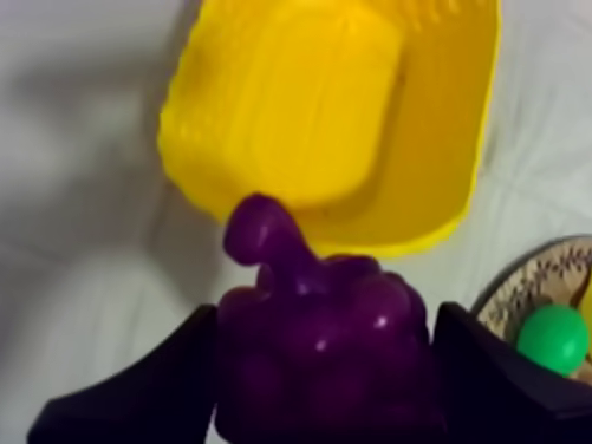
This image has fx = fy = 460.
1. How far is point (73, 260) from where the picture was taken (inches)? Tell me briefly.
13.9 inches, roughly.
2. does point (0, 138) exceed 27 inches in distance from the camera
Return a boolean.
False
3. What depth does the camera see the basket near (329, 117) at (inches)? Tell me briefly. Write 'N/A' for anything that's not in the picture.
The basket near (329, 117) sits about 14.8 inches away.
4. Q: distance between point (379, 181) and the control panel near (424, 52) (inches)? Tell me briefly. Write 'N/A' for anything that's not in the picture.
N/A
